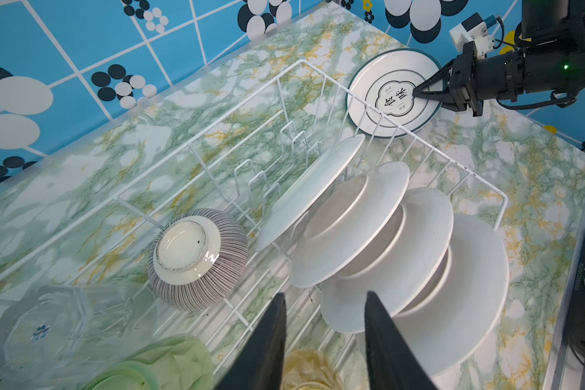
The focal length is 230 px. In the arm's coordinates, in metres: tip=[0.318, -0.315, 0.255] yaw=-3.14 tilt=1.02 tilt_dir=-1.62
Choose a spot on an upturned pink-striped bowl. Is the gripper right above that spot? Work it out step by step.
Upturned pink-striped bowl: at (196, 258)
Where the gripper would land: (306, 317)
Error right in the image ≈ -0.119 m
Error up in the image ≈ 0.049 m
Image right, in the arm's axes = (cos(yaw), sin(yaw)) = (cos(-3.14), sin(-3.14)) = (-1.000, -0.002)
Image up, in the arm's axes = (-sin(yaw), cos(yaw)) = (0.002, -1.000)
Move = error right × image right + error up × image up = -0.119 × (-1.000, -0.002) + 0.049 × (0.002, -1.000) = (0.119, -0.049) m
Goal = tip + move = (0.318, -0.315) + (0.119, -0.049) = (0.437, -0.364) m
Length of the move = √(0.119² + (-0.049)²) = 0.129 m
Lined up (within 0.02 m)? 0.129 ≥ 0.02, so no
